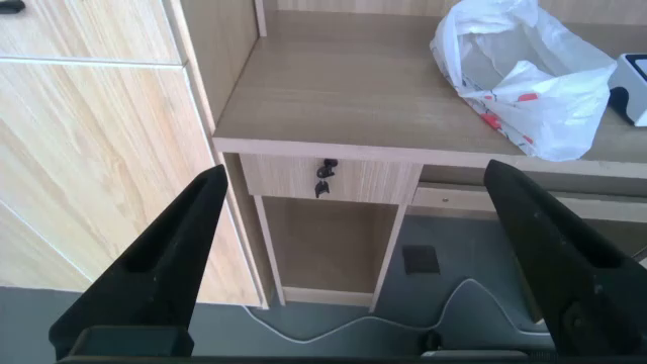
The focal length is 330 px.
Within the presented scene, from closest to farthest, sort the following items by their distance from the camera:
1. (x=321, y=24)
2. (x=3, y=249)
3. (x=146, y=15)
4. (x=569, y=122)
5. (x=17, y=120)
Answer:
(x=146, y=15), (x=569, y=122), (x=17, y=120), (x=321, y=24), (x=3, y=249)

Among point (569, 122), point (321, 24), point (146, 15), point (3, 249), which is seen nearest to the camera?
point (146, 15)

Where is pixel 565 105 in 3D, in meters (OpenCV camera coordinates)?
(0.314, -0.110, 0.426)

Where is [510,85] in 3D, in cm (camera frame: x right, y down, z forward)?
(25.1, -14.1, 44.3)

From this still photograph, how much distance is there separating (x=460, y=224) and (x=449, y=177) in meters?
0.686

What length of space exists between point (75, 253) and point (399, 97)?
0.824 meters

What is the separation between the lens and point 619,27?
2.445 feet

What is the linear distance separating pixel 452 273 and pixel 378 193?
2.133 feet

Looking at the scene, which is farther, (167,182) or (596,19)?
(596,19)

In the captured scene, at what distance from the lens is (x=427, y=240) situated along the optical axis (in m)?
1.131

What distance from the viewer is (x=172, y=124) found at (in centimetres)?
46.4

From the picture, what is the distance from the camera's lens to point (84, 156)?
526 mm

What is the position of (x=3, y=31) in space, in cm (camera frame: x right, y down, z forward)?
(-37.4, -18.5, 38.2)

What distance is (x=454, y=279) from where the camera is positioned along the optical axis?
1050mm

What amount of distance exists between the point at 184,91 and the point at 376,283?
2.177 ft

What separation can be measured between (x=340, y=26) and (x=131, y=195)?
0.539 metres

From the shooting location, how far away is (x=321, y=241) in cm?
100.8

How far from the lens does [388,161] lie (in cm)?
48.3

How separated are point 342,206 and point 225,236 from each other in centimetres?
49.4

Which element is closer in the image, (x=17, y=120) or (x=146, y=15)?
(x=146, y=15)

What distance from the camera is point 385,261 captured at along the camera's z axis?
768mm

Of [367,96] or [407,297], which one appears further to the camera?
[407,297]

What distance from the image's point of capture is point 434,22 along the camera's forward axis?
736mm
